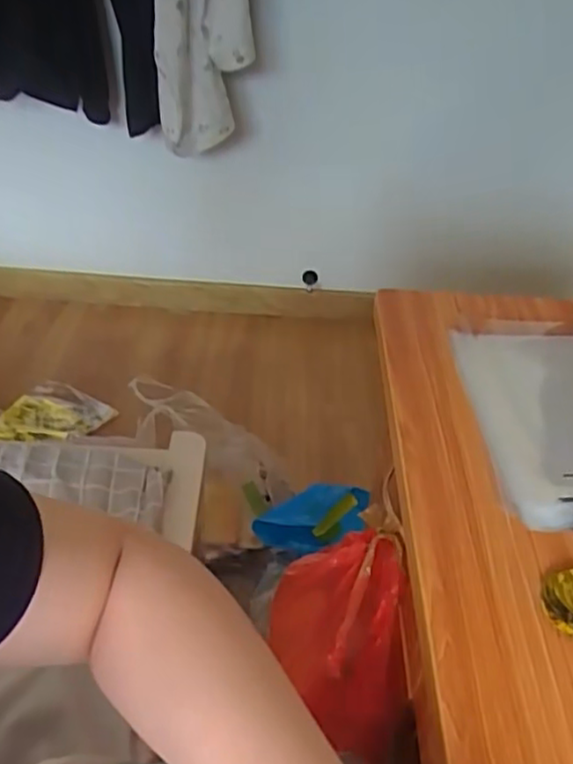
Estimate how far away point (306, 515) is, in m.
1.194
